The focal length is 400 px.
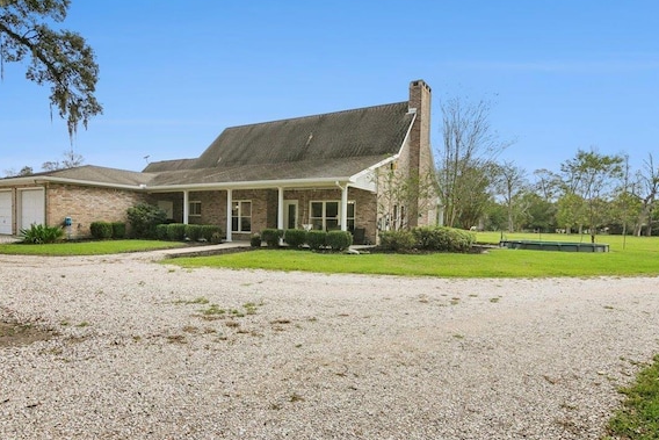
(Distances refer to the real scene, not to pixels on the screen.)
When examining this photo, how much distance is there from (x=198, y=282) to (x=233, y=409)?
19.5 ft

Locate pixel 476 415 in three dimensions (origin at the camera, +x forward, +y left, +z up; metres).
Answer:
(2.92, -1.08, -1.44)

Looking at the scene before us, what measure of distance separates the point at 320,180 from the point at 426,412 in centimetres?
1330

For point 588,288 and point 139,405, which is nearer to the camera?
point 139,405

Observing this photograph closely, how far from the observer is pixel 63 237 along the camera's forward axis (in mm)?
17792

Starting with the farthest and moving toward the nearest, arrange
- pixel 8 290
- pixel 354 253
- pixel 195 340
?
pixel 354 253 → pixel 8 290 → pixel 195 340

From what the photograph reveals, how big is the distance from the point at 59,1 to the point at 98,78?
1.68m

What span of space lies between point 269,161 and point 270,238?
7756 millimetres

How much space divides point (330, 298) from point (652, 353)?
444 centimetres

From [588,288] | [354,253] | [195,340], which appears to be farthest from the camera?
[354,253]

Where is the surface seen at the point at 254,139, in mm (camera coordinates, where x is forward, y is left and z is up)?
(25517, 4780, 5100)

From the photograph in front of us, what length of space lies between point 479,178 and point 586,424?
2197cm

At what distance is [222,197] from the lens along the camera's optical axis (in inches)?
829

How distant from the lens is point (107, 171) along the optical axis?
22891mm

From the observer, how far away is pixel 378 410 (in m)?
2.96

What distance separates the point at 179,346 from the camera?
431 centimetres

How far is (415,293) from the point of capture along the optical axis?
787cm

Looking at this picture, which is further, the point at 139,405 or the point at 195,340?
the point at 195,340

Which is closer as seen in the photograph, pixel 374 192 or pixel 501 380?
pixel 501 380

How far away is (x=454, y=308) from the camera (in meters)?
6.57

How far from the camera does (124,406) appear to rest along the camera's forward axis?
2.90m

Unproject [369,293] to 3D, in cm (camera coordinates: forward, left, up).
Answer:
(775, -78, -143)

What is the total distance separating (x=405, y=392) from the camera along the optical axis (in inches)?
129
